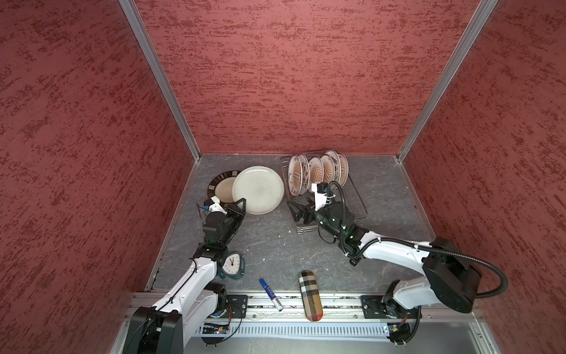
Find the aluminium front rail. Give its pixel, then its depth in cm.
(332, 306), 76.5 cm
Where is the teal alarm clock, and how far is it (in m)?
(241, 274), 0.796 m
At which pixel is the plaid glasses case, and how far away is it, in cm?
(312, 300), 73.5 cm
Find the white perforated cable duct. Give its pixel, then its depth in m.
(237, 329), 0.706 m
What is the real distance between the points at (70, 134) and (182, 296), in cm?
49.6
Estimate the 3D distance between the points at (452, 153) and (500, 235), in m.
0.356
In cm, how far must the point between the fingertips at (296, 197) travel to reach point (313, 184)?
11.2
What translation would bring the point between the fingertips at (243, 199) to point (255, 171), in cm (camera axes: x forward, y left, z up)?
4.8, -3.9, 11.1
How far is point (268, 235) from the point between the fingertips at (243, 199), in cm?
20.7
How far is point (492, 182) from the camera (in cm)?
71.6
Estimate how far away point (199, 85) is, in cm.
95.5
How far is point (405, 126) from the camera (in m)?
1.138
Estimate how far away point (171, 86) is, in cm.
96.5
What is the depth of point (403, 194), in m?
1.087
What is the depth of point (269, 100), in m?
1.006
